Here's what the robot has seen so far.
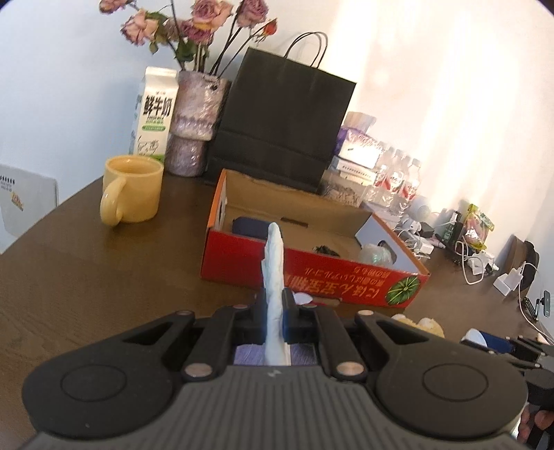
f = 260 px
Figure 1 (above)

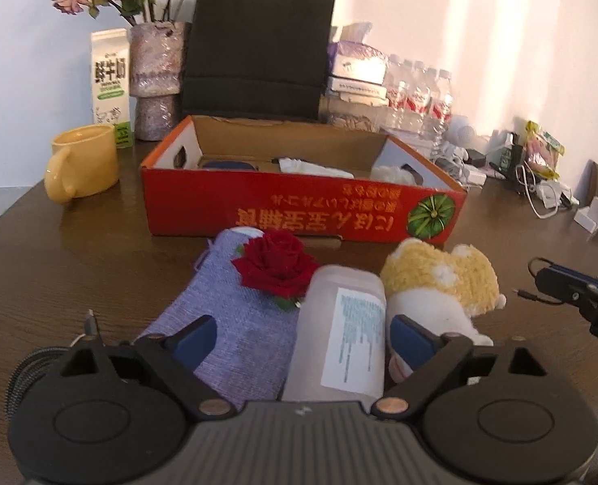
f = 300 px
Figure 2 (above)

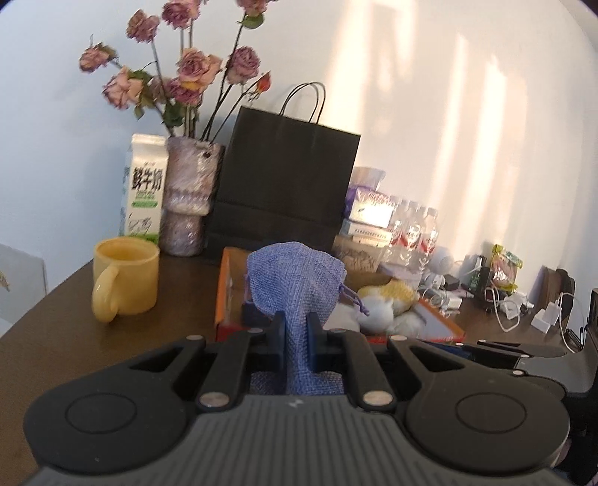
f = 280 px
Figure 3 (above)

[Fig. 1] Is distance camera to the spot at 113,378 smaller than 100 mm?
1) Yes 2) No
1)
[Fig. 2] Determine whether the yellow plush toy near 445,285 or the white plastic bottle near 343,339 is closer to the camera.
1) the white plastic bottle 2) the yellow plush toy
1)
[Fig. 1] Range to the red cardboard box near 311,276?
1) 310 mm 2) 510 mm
1)
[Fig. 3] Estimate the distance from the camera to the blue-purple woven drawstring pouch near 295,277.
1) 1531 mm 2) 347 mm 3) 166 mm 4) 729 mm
3)
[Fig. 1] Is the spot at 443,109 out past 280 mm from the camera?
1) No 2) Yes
2)
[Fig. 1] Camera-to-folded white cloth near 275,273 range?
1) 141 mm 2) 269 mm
1)
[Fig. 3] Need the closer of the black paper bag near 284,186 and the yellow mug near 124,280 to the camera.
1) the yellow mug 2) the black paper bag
1)
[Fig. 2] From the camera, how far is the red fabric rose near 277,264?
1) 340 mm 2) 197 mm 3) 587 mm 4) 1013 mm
2)
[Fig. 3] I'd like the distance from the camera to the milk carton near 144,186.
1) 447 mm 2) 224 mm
1)
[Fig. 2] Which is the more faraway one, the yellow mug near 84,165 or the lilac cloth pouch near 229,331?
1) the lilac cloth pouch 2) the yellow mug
2)
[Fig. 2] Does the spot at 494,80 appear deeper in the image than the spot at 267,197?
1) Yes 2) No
1)
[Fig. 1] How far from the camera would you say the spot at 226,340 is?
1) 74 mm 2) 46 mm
1)
